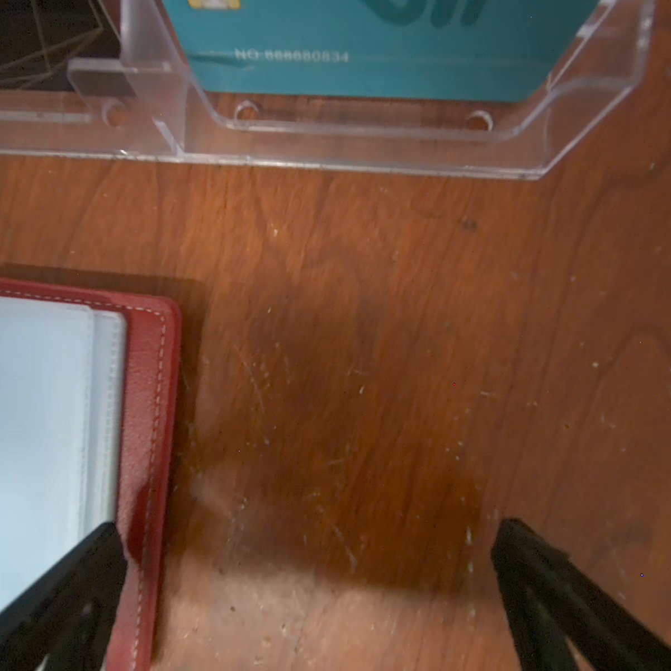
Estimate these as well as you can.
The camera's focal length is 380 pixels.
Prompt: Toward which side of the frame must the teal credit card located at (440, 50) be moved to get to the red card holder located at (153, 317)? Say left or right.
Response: Left

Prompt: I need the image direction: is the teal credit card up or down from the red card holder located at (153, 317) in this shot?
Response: Up

